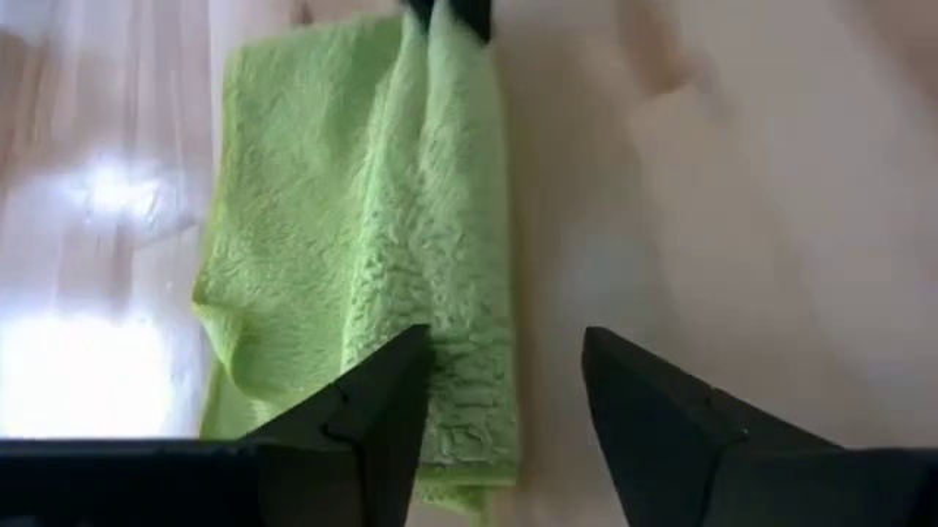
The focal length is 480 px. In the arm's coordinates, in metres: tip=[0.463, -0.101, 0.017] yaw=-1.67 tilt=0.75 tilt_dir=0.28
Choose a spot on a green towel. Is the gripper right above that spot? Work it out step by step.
Green towel: at (298, 316)
Spot straight below the gripper: (536, 362)
Gap right in the picture ≈ -0.073 m
Gap up in the picture ≈ 0.017 m
Picture right, in the arm's axes = (cos(yaw), sin(yaw)) = (cos(-1.67), sin(-1.67)) = (-0.099, -0.995)
Picture up, in the arm's axes = (-sin(yaw), cos(yaw)) = (0.995, -0.099)
Move = gap right × picture right + gap up × picture up = -0.073 × (-0.099, -0.995) + 0.017 × (0.995, -0.099) = (0.024, 0.071) m
Goal = tip + move = (0.463, -0.101) + (0.024, 0.071) = (0.487, -0.030) m
Length of the move = √(0.024² + 0.071²) = 0.075 m
Lined up (within 0.02 m)? 0.075 ≥ 0.02, so no
